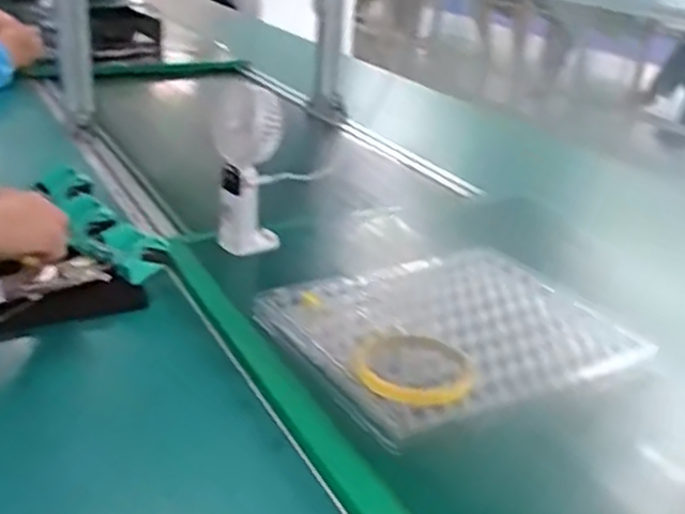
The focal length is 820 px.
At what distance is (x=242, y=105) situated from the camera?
88.5 centimetres

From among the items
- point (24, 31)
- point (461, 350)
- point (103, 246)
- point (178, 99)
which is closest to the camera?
point (461, 350)

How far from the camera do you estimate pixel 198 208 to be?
1322 millimetres

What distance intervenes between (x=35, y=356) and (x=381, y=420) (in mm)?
360

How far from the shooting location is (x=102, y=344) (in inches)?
30.75

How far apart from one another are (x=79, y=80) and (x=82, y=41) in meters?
0.072

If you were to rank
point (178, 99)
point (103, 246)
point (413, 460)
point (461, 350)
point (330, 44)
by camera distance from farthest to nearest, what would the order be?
point (178, 99)
point (330, 44)
point (103, 246)
point (461, 350)
point (413, 460)

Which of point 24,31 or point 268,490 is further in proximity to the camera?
point 24,31

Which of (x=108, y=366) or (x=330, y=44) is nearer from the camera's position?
(x=108, y=366)

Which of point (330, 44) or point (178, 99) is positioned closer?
point (330, 44)

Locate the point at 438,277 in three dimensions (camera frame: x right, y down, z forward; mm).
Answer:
(97, 21, 829)

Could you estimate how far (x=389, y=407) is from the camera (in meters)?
0.619

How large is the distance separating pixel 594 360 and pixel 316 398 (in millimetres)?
240

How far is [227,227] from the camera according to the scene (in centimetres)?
90.7

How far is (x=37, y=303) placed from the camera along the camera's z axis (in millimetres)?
806

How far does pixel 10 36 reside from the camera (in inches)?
83.60

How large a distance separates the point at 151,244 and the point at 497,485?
43.1 centimetres

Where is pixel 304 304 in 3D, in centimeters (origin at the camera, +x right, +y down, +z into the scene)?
(-3.6, 4.5, 77.2)

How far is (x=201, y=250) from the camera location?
93.6 cm

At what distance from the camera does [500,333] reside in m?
0.737

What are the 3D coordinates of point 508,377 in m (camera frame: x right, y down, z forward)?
(0.135, 0.098, 0.669)

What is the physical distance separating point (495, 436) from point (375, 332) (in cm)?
15.2

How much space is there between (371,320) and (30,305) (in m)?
0.339
